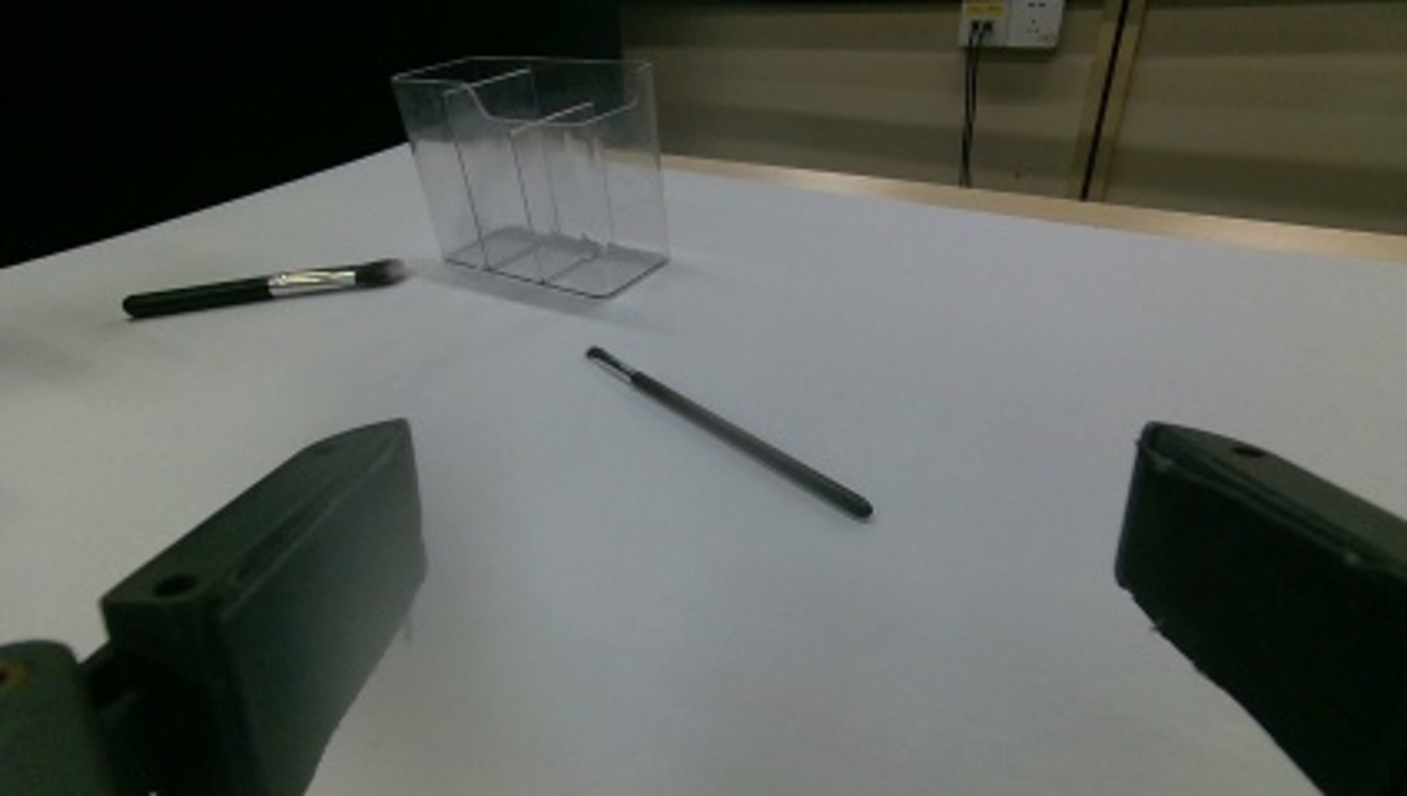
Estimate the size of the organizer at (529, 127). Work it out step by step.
Actual size ≈ 12.4 cm
Edges: (520, 60), (541, 284)
Apparent size = √((541 − 520)² + (284 − 60)²) = 225 px
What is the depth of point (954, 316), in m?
0.313
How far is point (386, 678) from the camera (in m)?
0.183
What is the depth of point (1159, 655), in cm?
16.9
